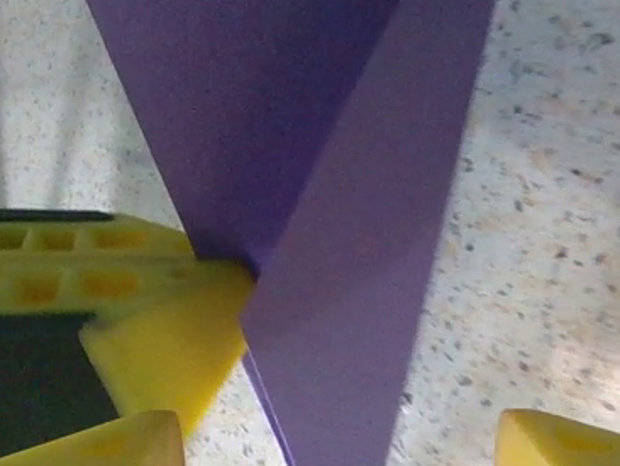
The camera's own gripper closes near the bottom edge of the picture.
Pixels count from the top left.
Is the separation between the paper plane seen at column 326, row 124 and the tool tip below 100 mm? Yes.
